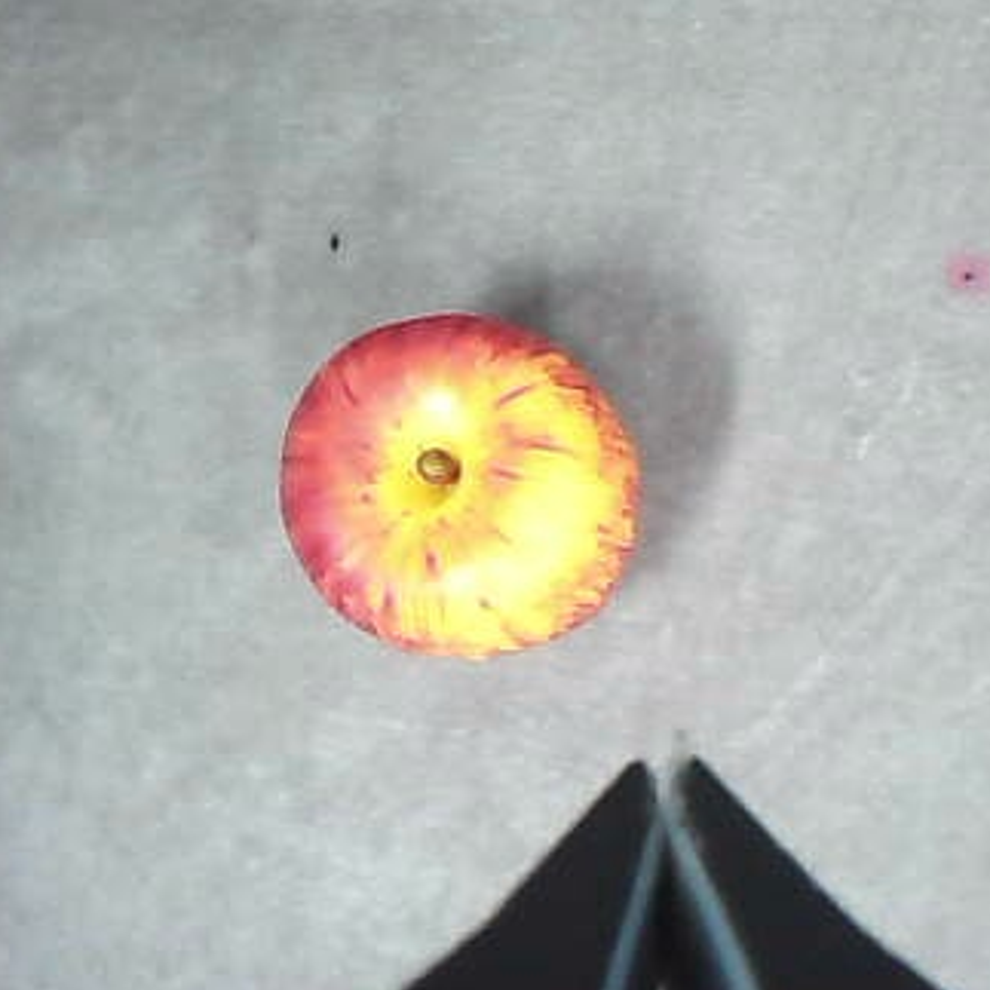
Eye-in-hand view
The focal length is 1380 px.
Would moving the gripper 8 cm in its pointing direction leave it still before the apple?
yes
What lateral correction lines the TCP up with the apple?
4.3 cm to the left
